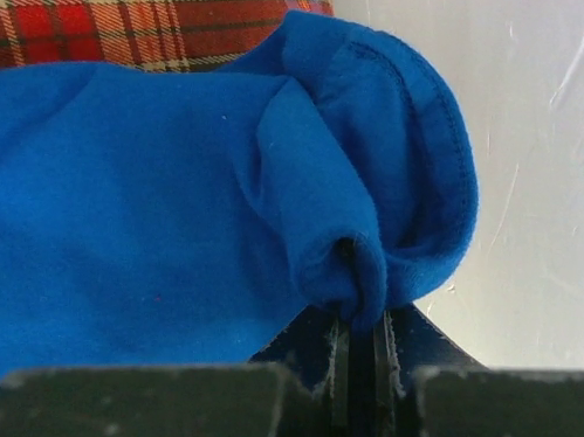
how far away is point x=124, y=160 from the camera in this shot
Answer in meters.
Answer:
0.141 m.
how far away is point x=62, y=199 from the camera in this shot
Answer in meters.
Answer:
0.138 m.
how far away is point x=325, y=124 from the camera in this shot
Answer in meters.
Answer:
0.135 m.
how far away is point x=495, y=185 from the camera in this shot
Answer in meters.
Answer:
0.229 m.
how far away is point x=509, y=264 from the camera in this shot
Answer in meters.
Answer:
0.242 m.
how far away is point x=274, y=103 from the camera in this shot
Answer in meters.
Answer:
0.143 m.
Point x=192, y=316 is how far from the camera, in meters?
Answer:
0.146 m.
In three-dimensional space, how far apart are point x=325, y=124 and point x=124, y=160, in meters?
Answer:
0.054 m.
